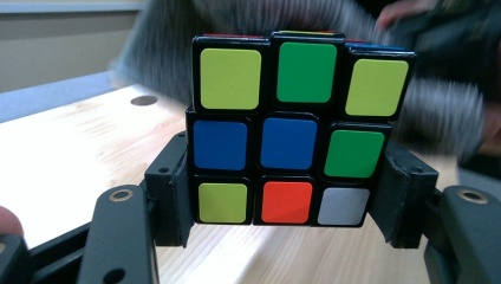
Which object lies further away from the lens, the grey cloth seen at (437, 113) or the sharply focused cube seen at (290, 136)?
grey cloth
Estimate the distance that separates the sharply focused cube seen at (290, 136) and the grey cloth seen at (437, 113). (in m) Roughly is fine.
0.11
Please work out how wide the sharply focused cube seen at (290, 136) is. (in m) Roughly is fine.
0.06
